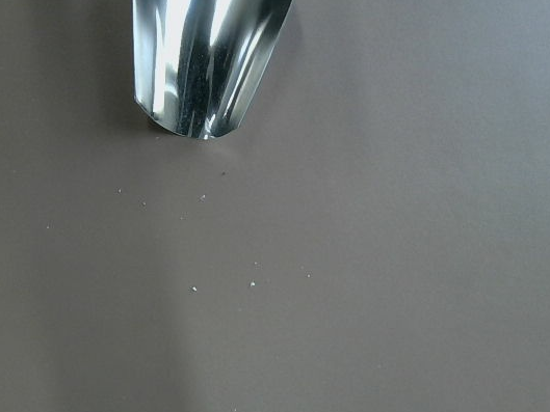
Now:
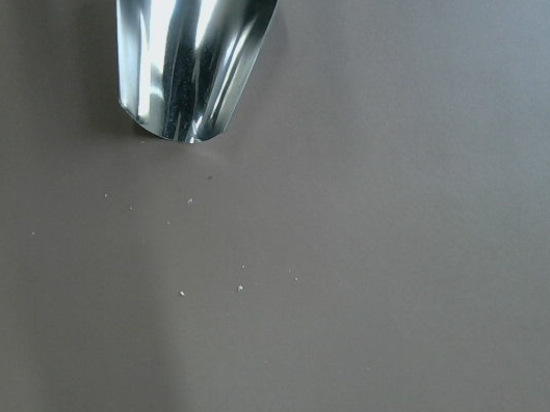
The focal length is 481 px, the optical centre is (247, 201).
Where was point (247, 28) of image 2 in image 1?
[262, 25]
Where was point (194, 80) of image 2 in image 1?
[209, 77]
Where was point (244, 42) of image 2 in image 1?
[259, 39]
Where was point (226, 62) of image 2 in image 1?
[240, 59]
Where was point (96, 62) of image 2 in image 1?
[111, 59]
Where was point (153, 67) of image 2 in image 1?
[168, 65]
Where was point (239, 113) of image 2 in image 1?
[253, 110]
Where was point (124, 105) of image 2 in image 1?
[139, 101]
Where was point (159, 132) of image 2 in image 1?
[173, 128]
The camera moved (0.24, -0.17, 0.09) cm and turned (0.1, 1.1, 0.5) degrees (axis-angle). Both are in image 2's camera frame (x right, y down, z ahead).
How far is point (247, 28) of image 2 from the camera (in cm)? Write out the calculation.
Same point in image 1: (262, 25)
Lens distortion: small
Without the rotation = (262, 25) rotated by (-0.1, -1.1, -0.5) degrees = (251, 26)
Parallax in x = 251 - 247 = 4 px, too small to triangulate
Depth by eye ~ 29.8 cm
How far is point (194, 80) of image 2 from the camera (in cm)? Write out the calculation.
Same point in image 1: (209, 77)
Lens distortion: small
Without the rotation = (209, 77) rotated by (-0.1, -1.1, -0.5) degrees = (199, 78)
Parallax in x = 199 - 194 = 5 px, too small to triangulate
Depth by eye ~ 30.2 cm
